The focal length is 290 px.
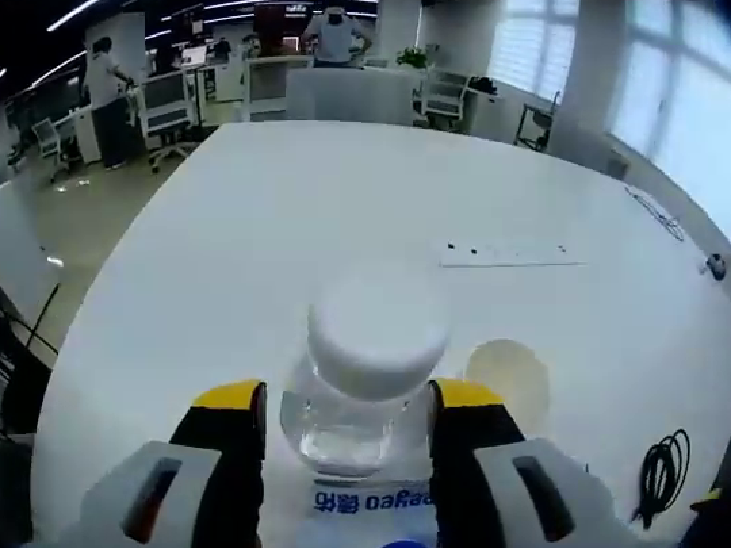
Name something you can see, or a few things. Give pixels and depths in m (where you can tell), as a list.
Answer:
- paper cup (511,376): 0.155 m
- cable (661,471)
- white lid (375,343)
- flat cover plate (504,255): 0.375 m
- round white table (352,194): 0.441 m
- blue-and-white packet (375,502): 0.142 m

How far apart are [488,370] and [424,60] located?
365.4 centimetres

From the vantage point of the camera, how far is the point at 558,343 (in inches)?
10.70

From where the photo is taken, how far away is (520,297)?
1.045 feet

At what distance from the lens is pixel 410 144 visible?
2.173ft

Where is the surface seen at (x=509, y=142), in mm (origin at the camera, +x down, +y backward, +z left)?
(-1500, -2786, -1715)

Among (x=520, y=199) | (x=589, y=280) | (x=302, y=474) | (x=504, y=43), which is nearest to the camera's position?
(x=302, y=474)

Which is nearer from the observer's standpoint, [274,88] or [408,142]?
[408,142]

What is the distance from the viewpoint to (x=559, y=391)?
0.743ft

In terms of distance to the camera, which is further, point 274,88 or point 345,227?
point 274,88

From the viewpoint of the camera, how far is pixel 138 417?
162 mm

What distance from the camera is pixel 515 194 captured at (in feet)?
1.753

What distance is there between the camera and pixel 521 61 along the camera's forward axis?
8.254 ft

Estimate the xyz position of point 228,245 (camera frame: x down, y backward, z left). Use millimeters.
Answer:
(-34, -326, 170)

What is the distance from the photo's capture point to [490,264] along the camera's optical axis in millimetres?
356

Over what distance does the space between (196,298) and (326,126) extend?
0.626 meters

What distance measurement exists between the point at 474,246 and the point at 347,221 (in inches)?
7.15

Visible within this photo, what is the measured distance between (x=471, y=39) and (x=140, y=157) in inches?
201.37
